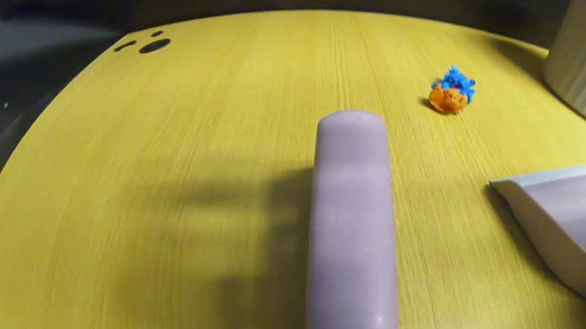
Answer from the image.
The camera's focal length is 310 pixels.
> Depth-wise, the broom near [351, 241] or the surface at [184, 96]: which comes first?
The broom near [351, 241]
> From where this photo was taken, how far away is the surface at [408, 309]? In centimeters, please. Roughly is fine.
14 cm
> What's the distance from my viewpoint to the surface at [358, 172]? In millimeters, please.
126 mm
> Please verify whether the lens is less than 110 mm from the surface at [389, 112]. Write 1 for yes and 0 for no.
0
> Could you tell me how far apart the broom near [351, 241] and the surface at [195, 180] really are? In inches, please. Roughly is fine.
6 in
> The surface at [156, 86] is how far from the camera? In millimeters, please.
329 mm
